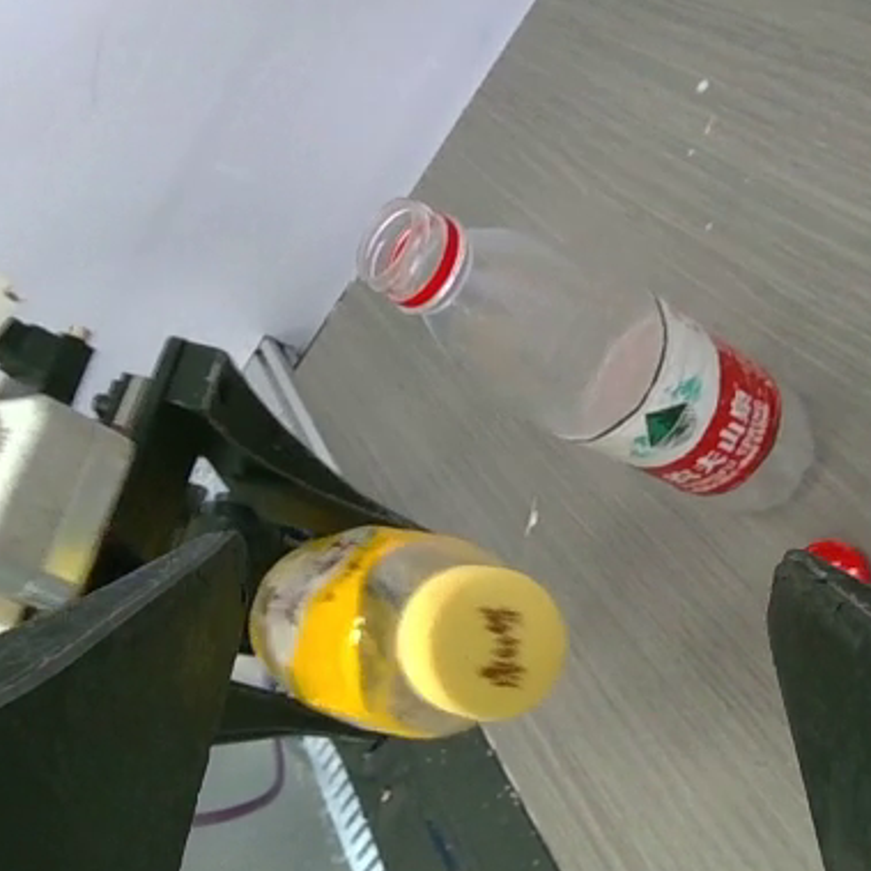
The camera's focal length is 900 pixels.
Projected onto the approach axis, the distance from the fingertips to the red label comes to 14.7 centimeters.
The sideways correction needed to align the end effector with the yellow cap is 0.4 centimeters to the left.
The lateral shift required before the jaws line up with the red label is 8.7 centimeters to the right.
